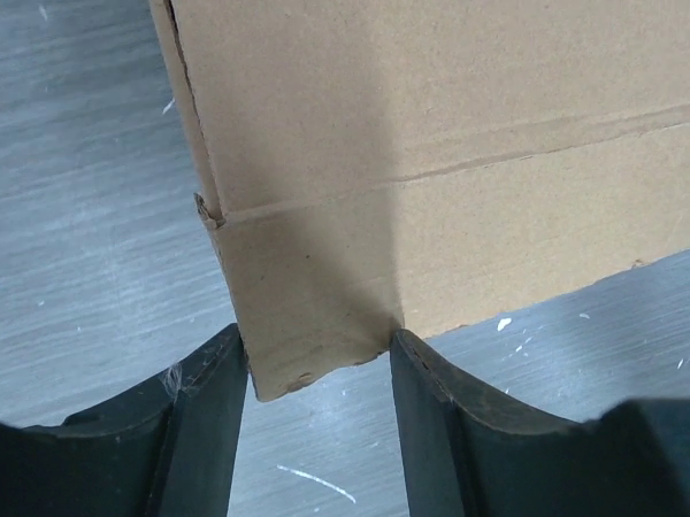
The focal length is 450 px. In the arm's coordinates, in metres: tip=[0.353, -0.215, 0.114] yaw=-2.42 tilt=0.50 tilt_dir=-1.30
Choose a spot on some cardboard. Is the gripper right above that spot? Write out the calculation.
Cardboard: pixel (430, 167)
Where the gripper would land: (315, 329)
Offset right in the image ≈ 0.029 m
Offset up in the image ≈ 0.054 m
Image right, in the arm's axes = (cos(yaw), sin(yaw)) = (cos(-2.42), sin(-2.42)) = (-0.751, -0.661)
Image up, in the arm's axes = (-sin(yaw), cos(yaw)) = (0.661, -0.751)
Move = offset right * image right + offset up * image up = 0.029 * (-0.751, -0.661) + 0.054 * (0.661, -0.751) = (0.014, -0.060) m
Target = tip + move = (0.353, -0.215) + (0.014, -0.060) = (0.367, -0.275) m
Length of the move = sqrt(0.014^2 + (-0.060)^2) = 0.062 m
Lined up (within 0.02 m)? 0.062 >= 0.02, so no
